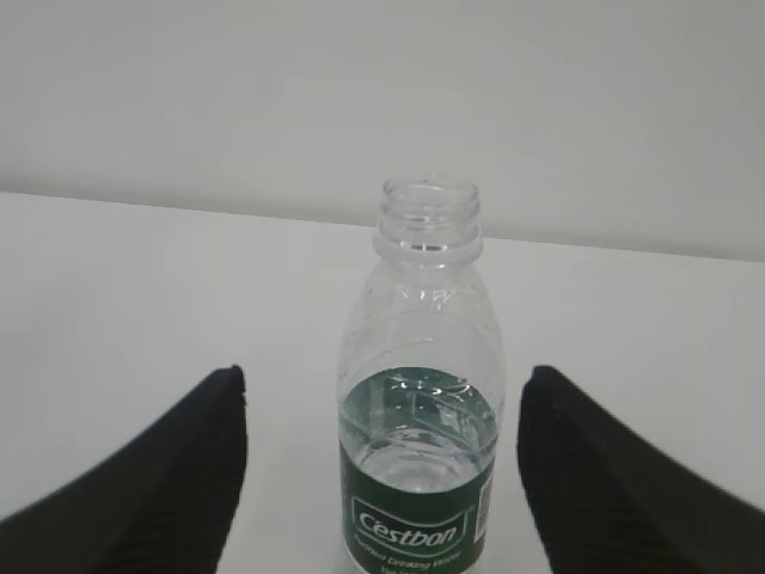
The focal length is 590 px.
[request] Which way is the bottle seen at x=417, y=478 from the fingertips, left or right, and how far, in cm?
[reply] 1.2 centimeters to the right.
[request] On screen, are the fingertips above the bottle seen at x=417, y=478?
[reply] Yes.
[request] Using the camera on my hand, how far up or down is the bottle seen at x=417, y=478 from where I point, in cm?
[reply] 6.3 centimeters down.
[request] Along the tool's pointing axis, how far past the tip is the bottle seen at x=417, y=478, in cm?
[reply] 4.0 centimeters.
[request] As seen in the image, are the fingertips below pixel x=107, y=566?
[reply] No.
